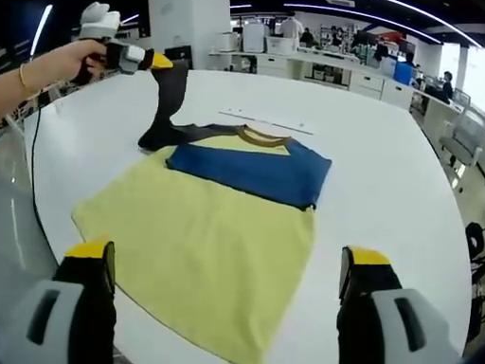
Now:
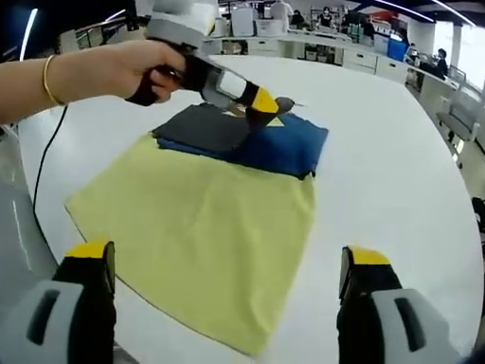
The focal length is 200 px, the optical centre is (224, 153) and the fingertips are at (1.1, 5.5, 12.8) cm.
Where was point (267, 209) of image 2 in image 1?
[268, 237]
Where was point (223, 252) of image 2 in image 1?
[223, 273]
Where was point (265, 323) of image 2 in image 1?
[261, 341]
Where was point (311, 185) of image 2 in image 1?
[311, 217]
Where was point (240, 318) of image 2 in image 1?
[238, 335]
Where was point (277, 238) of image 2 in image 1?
[276, 265]
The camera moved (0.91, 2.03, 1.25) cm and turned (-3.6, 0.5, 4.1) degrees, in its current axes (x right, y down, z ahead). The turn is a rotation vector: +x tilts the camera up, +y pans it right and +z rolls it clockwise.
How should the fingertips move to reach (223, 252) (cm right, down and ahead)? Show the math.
Match in image 1: (223, 273)
Lens distortion: too large to triangulate
Estimated depth ~ 19.6 cm
Right of the camera ~ -0.2 cm
Down from the camera ~ 10.6 cm
Offset = (right, down, depth) - fingertips = (-0.2, 10.6, 19.6) - (1.1, 5.5, 12.8) = (-1.3, 5.1, 6.8) cm
Would closing now pinch that exact spot? no
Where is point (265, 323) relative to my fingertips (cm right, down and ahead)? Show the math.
Match in image 1: (261, 341)
Lens distortion: too large to triangulate
Estimated depth ~ 13.2 cm
Right of the camera ~ 3.7 cm
Down from the camera ~ 15.6 cm
Offset = (right, down, depth) - fingertips = (3.7, 15.6, 13.2) - (1.1, 5.5, 12.8) = (2.6, 10.1, 0.4) cm
Would closing now pinch that exact spot? no
